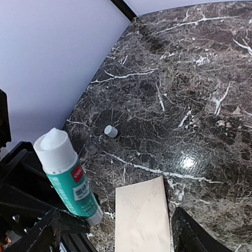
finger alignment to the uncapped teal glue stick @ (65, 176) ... 1.2 inches left / 0.7 inches up
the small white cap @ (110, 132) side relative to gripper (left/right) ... left
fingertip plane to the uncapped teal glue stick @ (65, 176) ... 0.6 inches
